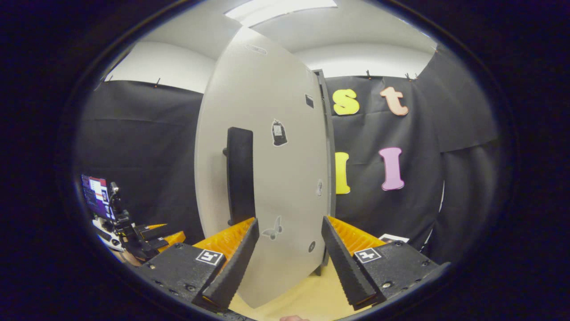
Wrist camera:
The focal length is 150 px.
> Find the distance between the cabinet door at x=267, y=179 and the camera. Give it in millimeters. Tell me briefly.
From where the picture was taken, the cabinet door at x=267, y=179 is about 228mm away.
> How far from the camera would you say the surface at x=189, y=186 is in millimeters? Tell me briefly.
The distance from the camera to the surface at x=189, y=186 is 688mm.
> What's the depth to the surface at x=222, y=98 in millimeters? Tell me briefly.
The surface at x=222, y=98 appears at a camera distance of 168mm.
> Can you tell how far the surface at x=322, y=79 is from the camera in millimeters? Tell me briefly.
From the lens, the surface at x=322, y=79 is about 409mm away.
> Next, the distance between the cabinet door at x=267, y=179 and the surface at x=364, y=243. Give it in millimeters. Tell me briefly.
The distance separating the cabinet door at x=267, y=179 and the surface at x=364, y=243 is roughly 177mm.
